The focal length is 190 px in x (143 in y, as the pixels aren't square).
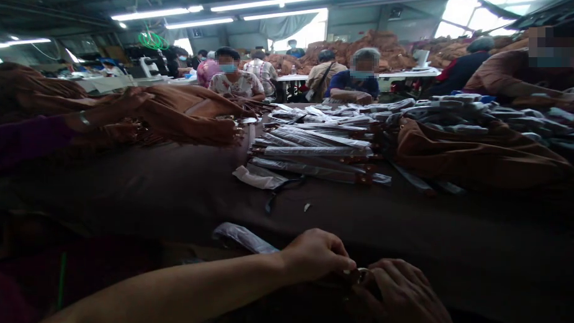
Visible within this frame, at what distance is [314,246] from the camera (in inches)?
11.56

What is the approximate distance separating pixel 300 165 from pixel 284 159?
0.195 feet

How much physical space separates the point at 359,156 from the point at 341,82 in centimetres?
120.0

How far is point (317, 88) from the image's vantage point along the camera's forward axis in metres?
2.19

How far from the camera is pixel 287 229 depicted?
409 mm

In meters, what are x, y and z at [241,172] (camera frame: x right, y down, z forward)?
(-0.135, 0.038, 0.571)

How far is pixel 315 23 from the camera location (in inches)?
273.78

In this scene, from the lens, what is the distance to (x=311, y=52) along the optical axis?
2.98 meters

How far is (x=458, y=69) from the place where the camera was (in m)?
1.95

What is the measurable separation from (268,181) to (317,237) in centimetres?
24.8

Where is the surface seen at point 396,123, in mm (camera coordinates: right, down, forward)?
(380, -179, 685)

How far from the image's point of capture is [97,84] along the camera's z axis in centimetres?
466.0

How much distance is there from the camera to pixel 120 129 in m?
0.71

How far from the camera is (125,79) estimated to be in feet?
17.09

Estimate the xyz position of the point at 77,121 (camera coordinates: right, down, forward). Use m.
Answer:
(-0.515, -0.129, 0.427)

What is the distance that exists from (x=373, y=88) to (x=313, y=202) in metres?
1.51

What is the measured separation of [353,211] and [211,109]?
0.56 metres
